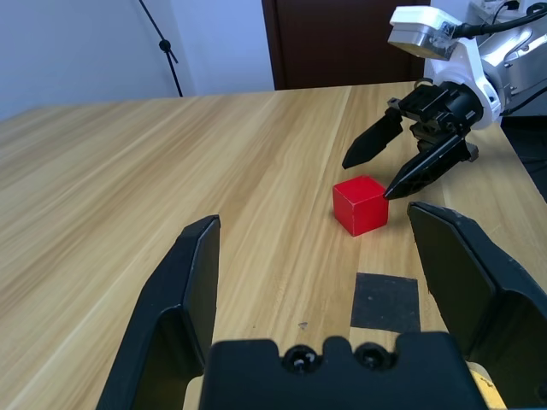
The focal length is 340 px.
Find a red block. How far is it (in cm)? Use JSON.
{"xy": [361, 208], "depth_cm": 31.3}
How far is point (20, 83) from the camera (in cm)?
107.0
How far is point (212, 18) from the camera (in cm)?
184.3
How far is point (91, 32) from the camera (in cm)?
133.0
